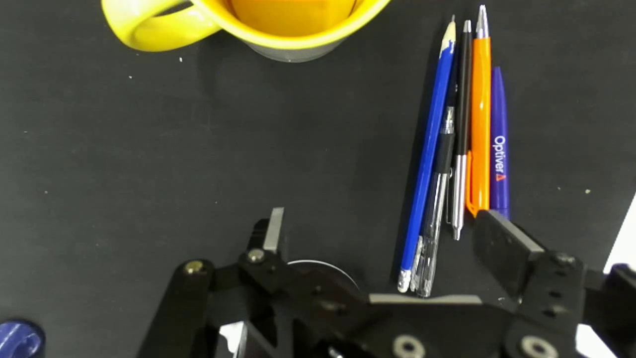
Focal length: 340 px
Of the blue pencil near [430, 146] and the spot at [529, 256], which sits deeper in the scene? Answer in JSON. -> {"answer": "blue pencil near [430, 146]"}
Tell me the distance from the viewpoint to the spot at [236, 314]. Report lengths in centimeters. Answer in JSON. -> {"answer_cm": 11.1}
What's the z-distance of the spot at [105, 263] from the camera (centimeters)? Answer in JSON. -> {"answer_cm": 23.0}
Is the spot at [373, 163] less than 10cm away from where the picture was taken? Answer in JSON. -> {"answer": false}
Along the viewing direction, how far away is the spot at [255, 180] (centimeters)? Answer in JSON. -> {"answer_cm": 22.0}
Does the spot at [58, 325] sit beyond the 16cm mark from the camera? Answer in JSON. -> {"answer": true}
